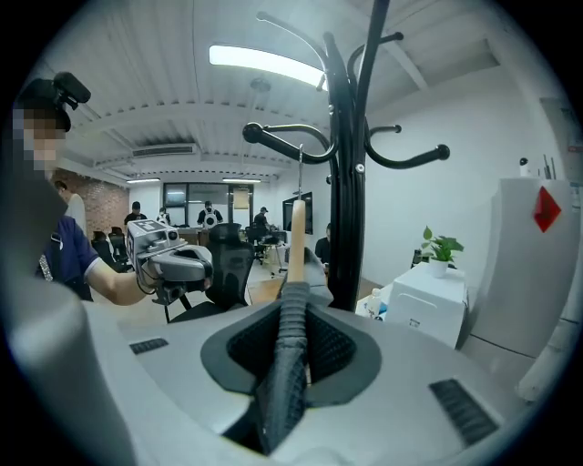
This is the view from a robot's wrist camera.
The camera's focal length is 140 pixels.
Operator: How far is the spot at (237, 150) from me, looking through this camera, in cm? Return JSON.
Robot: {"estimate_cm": 282.5}
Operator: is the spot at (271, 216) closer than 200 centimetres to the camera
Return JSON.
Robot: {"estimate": false}
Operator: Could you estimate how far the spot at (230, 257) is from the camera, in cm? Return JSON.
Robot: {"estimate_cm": 100.0}
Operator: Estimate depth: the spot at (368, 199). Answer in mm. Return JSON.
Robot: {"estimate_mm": 1533}
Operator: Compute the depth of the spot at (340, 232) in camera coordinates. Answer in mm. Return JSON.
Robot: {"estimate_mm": 167}
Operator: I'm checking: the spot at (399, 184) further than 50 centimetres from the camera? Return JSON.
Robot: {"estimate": true}
